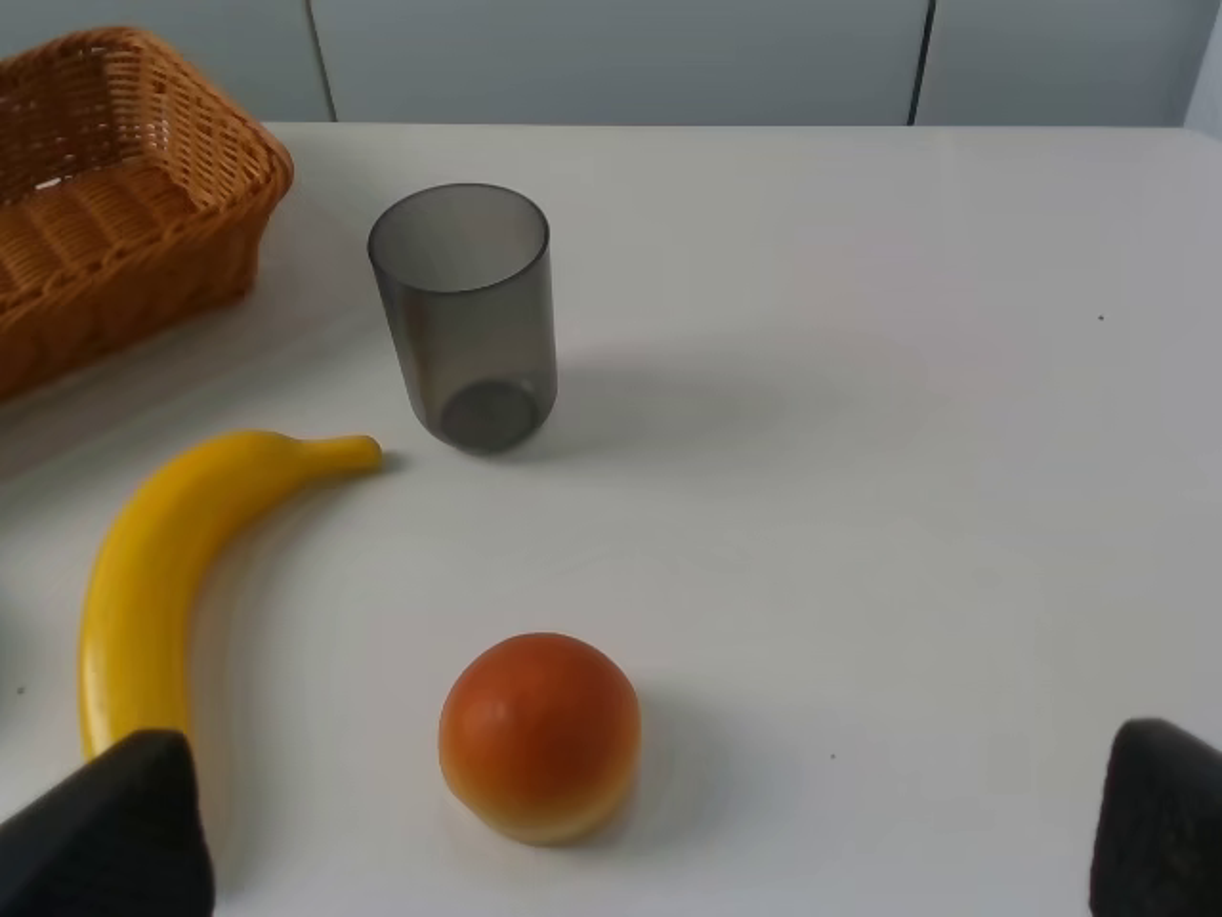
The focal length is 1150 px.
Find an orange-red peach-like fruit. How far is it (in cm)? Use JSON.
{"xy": [539, 736], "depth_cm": 34.6}
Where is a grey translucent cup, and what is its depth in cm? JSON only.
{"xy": [463, 318], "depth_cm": 43.7}
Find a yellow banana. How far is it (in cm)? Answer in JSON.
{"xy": [161, 554], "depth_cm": 41.0}
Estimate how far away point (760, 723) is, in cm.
40.9
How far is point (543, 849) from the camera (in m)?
0.377
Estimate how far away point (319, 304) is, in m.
0.569
